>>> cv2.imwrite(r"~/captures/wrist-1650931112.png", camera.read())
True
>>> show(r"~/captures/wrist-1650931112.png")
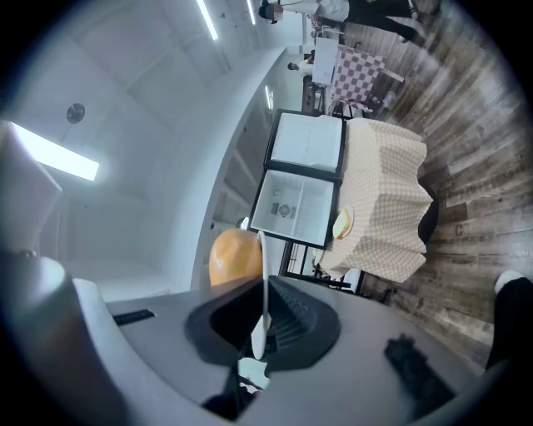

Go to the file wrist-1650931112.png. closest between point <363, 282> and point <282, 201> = point <282, 201>
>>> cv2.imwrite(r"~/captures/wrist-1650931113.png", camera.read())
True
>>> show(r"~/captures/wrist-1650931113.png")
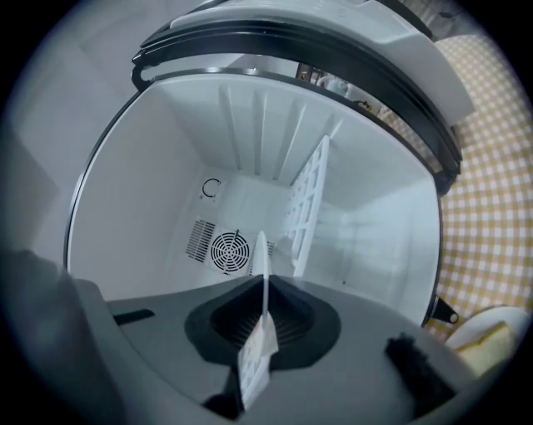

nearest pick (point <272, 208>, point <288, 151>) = point <288, 151>
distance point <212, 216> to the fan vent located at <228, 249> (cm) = 8
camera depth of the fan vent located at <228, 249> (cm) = 25
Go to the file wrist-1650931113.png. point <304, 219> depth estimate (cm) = 13
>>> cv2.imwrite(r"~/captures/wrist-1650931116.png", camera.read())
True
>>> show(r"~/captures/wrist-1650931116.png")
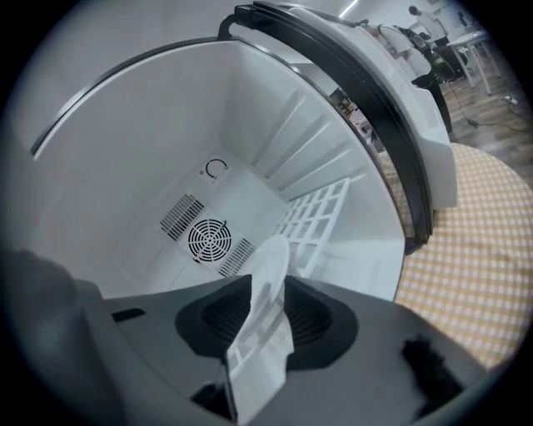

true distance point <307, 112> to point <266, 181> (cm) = 17
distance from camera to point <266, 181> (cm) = 28
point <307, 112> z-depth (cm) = 12
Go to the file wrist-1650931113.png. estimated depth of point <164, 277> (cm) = 20
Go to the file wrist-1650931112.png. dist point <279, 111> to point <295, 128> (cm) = 17
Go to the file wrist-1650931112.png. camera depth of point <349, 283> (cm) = 131
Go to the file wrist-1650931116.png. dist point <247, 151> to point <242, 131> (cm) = 4
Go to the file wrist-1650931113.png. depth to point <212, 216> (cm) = 26
